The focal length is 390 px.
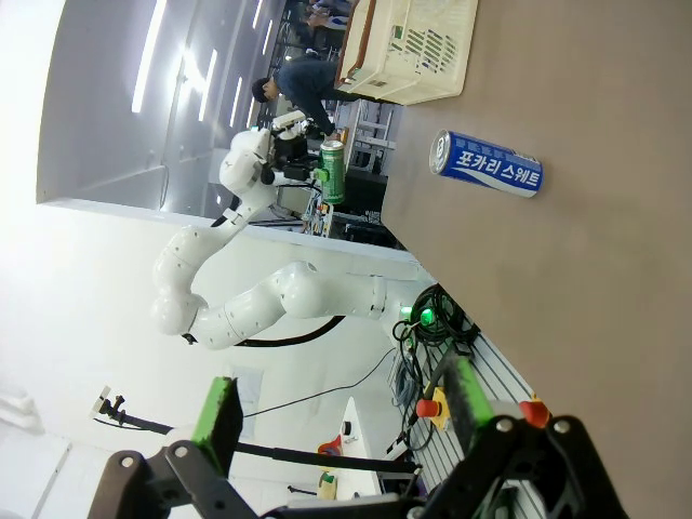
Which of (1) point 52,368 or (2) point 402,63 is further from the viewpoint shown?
(1) point 52,368

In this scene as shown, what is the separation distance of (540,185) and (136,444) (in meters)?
2.608

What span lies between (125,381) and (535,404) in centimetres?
217.3

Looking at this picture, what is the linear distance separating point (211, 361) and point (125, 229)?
81.6cm

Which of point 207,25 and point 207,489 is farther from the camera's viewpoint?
point 207,25

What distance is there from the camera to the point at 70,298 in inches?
69.01

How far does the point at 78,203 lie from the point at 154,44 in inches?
66.43

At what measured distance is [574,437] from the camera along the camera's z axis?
89mm

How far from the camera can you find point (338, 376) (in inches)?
81.47

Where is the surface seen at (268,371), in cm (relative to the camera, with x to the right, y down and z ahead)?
(-41.1, 56.0, 200.7)

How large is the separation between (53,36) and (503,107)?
6.841ft

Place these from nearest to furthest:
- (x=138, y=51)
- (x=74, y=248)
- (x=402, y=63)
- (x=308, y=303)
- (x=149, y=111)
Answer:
1. (x=402, y=63)
2. (x=308, y=303)
3. (x=74, y=248)
4. (x=138, y=51)
5. (x=149, y=111)

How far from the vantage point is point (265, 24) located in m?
5.465

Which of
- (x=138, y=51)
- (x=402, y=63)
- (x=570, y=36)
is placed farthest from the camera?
(x=138, y=51)

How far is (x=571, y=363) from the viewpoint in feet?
1.104

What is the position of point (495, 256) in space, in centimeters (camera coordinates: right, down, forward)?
(20.6, -1.3, 51.0)

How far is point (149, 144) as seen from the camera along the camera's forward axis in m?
3.053

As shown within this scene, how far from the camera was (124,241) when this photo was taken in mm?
1711

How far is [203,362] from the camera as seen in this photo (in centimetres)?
194.7

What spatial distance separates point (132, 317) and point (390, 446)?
1505 mm

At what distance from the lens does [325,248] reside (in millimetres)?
1858

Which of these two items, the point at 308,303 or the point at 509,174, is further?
the point at 308,303

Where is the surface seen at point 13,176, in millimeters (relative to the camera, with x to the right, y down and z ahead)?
(-1779, -480, 1499)
